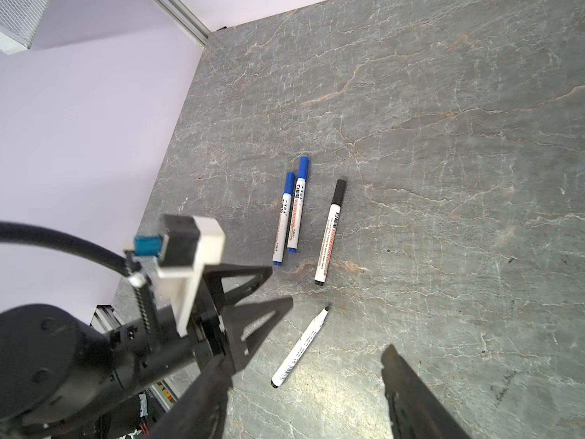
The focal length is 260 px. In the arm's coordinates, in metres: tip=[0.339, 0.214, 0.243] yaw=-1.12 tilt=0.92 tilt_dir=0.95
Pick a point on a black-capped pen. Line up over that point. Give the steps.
Black-capped pen: at (330, 232)
Going straight down, the gripper lands at: (417, 329)
Error right in the picture ~ -0.093 m
Error up in the picture ~ 0.111 m
Picture right, in the arm's axes = (cos(yaw), sin(yaw)) = (cos(-1.12), sin(-1.12)) = (0.436, -0.900)
Picture up, in the arm's axes = (-sin(yaw), cos(yaw)) = (0.900, 0.436)
Move = error right * picture right + error up * picture up = -0.093 * (0.436, -0.900) + 0.111 * (0.900, 0.436) = (0.059, 0.132) m
Target = tip + move = (0.339, 0.214) + (0.059, 0.132) = (0.398, 0.346) m
Length of the move = sqrt(0.059**2 + 0.132**2) = 0.145 m
Lined up already (within 0.02 m)? 0.145 >= 0.02, so no
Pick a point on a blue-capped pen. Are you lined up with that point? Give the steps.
Blue-capped pen: at (283, 218)
Going straight down, the gripper lands at: (417, 329)
Error right in the picture ~ -0.173 m
Error up in the picture ~ 0.144 m
Picture right, in the arm's axes = (cos(yaw), sin(yaw)) = (cos(-1.12), sin(-1.12)) = (0.436, -0.900)
Picture up, in the arm's axes = (-sin(yaw), cos(yaw)) = (0.900, 0.436)
Move = error right * picture right + error up * picture up = -0.173 * (0.436, -0.900) + 0.144 * (0.900, 0.436) = (0.054, 0.218) m
Target = tip + move = (0.339, 0.214) + (0.054, 0.218) = (0.393, 0.432) m
Length of the move = sqrt(0.054**2 + 0.218**2) = 0.225 m
Lined up (within 0.02 m)? 0.225 >= 0.02, so no
